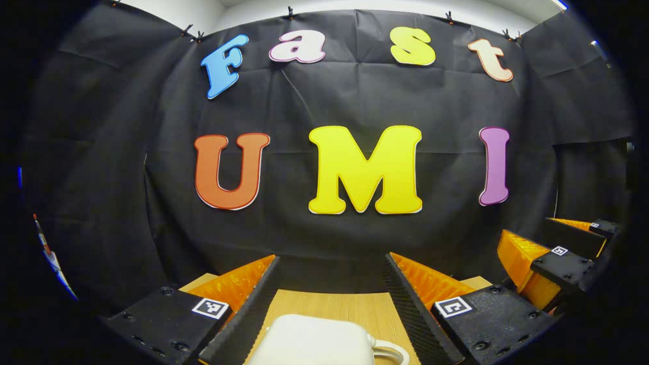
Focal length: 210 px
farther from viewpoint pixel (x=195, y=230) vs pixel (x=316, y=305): pixel (x=195, y=230)
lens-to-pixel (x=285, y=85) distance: 59.9 cm
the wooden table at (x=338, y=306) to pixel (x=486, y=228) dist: 55.9 cm
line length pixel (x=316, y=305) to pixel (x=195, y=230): 50.8 cm
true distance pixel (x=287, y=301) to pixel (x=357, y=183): 47.0 cm
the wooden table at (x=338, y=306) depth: 51.8 cm
